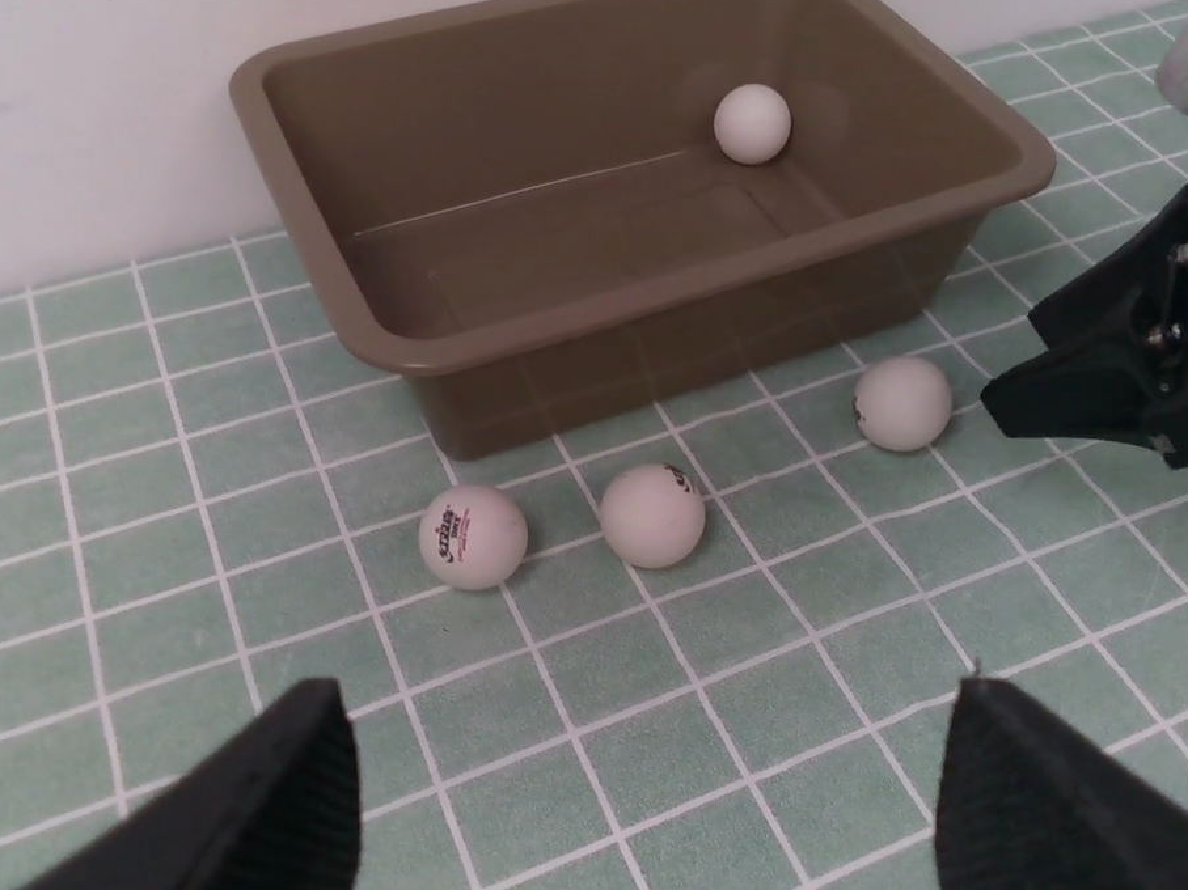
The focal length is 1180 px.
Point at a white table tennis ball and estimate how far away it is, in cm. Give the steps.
Pixel: (651, 508)
Opposite edges: (623, 472), (681, 559)
Size in pixels = sqrt((681 - 623)**2 + (559 - 472)**2) = 105 px
Actual size ~ 3.9 cm
Distance from the camera = focal length * actual size / size in pixels = 1180 * 3.9 / 105 = 43.8 cm
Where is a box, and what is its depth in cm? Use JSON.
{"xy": [563, 266], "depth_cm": 57.4}
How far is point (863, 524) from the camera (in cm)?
47.2
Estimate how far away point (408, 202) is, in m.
0.589
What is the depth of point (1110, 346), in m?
0.364
